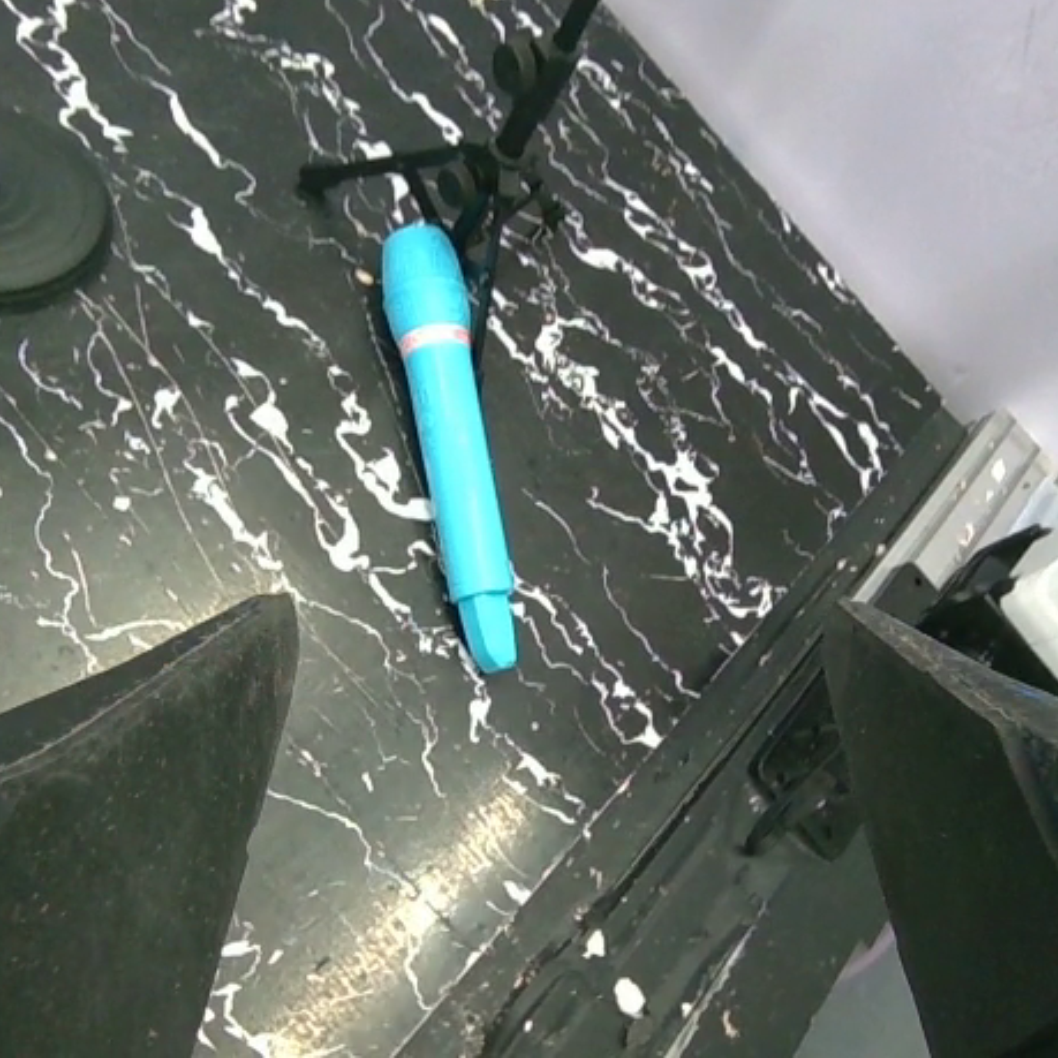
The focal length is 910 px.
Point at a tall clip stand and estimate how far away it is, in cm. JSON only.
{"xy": [487, 183], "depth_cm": 44.6}
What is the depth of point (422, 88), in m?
0.57
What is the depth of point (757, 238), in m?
0.66
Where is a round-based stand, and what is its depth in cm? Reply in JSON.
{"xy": [26, 245], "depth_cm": 40.9}
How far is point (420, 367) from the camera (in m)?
0.46
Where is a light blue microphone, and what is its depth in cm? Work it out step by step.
Position in the image: (427, 298)
Opposite edges: (410, 227), (508, 666)
Apparent span = √((508 - 410)² + (666 - 227)²) = 450 px
Actual span ≈ 23.3 cm
Depth = focal length · actual span / apparent span = 910 · 23.3 / 450 = 47.1 cm
